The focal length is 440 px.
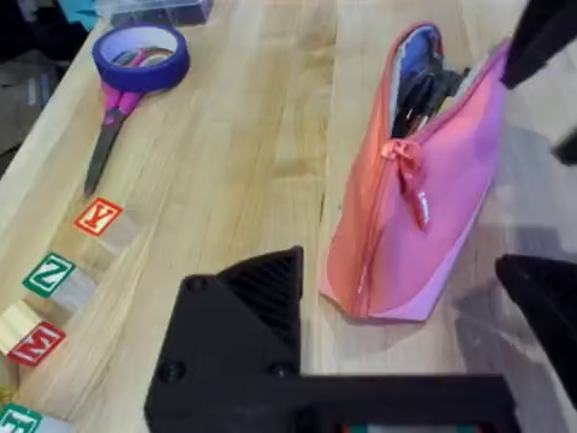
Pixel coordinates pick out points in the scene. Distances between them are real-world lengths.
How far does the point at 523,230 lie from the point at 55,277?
1.122ft

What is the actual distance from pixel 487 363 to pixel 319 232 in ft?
0.485

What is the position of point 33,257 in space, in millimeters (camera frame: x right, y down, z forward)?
(-213, 35, 376)

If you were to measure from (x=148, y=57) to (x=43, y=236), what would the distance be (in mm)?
237

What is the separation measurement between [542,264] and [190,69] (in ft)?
1.391

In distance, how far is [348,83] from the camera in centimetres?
43.9

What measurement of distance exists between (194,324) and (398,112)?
0.264 metres

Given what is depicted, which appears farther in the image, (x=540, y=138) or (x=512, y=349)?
(x=540, y=138)

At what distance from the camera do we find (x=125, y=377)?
0.992ft

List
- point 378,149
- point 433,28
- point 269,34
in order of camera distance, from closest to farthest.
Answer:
point 378,149, point 433,28, point 269,34

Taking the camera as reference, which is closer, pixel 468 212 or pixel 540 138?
pixel 468 212

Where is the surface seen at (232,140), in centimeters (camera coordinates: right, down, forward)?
(-5.3, -7.2, 41.8)

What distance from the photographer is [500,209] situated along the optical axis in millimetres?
328

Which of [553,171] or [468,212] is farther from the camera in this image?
[553,171]

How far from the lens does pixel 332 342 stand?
0.956 feet

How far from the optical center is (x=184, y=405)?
0.116 metres

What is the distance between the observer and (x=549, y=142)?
0.357 m

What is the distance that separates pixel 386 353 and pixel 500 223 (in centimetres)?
13.3

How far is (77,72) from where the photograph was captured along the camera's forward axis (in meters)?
0.525

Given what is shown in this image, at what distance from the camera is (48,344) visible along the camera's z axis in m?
0.317

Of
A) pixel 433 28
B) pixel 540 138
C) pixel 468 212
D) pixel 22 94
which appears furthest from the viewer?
pixel 22 94

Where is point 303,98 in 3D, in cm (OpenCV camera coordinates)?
(1.5, -11.8, 43.6)

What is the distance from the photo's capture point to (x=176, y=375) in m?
0.123
